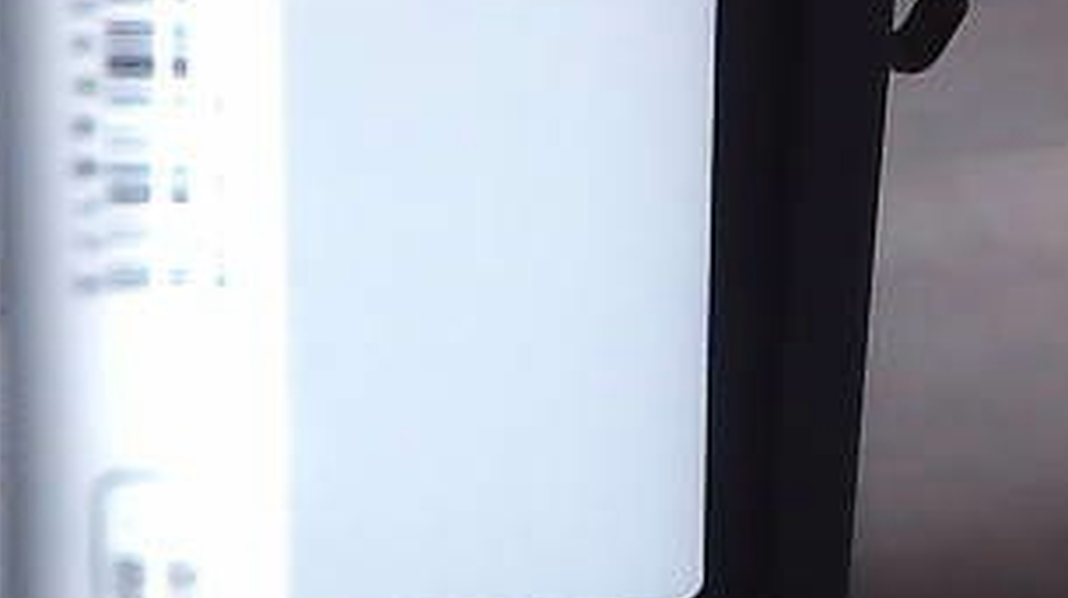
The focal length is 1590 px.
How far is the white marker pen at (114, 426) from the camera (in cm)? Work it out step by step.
Actual size ≈ 1.4 cm
Opposite edges: (3, 427), (286, 426)
Size in the image = √((286 − 3)² + (427 − 426)²) = 283 px
Depth = focal length × actual size / size in the image = 1590 × 1.4 / 283 = 7.9 cm
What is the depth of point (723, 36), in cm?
37.9
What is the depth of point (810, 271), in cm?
39.9
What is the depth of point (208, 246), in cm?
7.6
